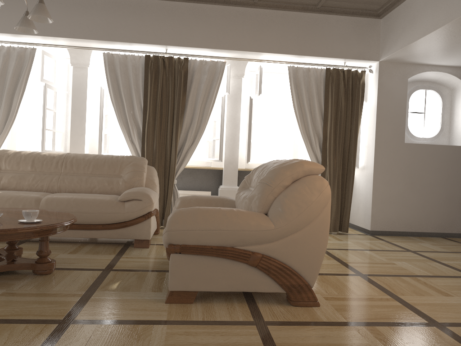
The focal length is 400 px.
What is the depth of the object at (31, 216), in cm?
268.9
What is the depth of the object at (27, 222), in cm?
269.4
